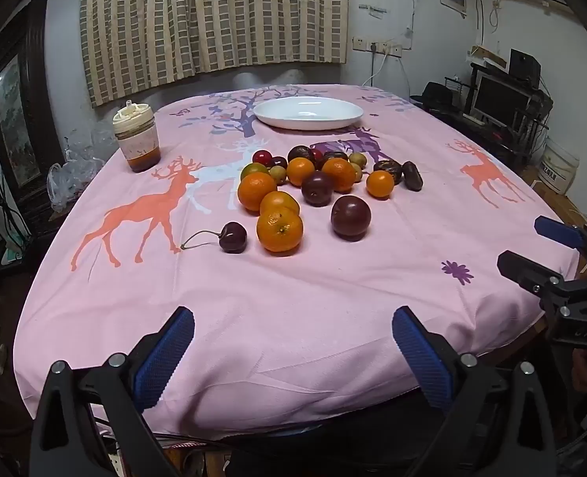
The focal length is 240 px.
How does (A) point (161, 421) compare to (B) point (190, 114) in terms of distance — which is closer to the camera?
(A) point (161, 421)

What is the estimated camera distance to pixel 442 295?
0.169m

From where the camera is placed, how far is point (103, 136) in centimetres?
91.6

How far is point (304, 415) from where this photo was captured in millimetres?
148

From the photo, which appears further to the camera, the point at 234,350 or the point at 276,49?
the point at 276,49

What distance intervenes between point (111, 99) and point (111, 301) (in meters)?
1.311

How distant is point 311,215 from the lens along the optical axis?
0.888 ft

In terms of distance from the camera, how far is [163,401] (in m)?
0.121

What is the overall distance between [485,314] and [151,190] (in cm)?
44.6

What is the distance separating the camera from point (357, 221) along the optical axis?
228 mm

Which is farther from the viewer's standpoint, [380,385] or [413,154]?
[413,154]

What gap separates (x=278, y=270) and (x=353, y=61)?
1.427 meters

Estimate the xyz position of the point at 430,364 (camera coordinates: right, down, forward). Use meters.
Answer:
(0.050, 0.045, 0.069)

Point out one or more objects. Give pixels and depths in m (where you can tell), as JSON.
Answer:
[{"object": "empty white oval plate", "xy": [309, 113], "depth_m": 0.557}, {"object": "monitor", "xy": [501, 97]}, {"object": "lidded jar", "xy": [137, 137], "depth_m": 0.332}, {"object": "pink cloth", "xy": [296, 290], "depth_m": 0.180}, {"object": "stemmed cherry", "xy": [233, 238], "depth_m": 0.222}]

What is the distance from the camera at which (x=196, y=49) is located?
809 millimetres

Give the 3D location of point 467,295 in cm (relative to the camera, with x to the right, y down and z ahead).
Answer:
(14.9, 4.9, 16.5)

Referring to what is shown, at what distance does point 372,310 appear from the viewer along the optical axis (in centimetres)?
16.2

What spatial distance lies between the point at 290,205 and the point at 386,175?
132 millimetres
